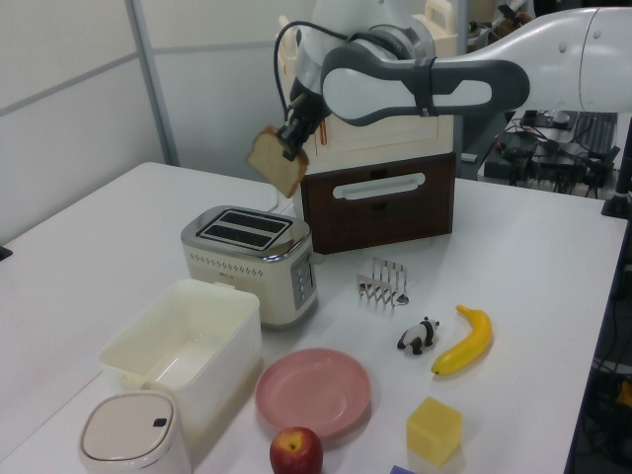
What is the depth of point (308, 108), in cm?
92.3
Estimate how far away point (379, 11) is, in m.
0.777
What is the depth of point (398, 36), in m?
0.770
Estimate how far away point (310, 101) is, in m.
0.913
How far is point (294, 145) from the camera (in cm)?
98.9
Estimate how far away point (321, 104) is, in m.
0.916
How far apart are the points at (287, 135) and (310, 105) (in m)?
0.063
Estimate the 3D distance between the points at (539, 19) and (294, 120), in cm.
40.1
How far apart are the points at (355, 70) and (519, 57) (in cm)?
18.9
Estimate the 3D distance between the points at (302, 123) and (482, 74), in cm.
35.6
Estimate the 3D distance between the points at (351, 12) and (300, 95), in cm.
17.1
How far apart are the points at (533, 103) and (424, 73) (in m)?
0.126
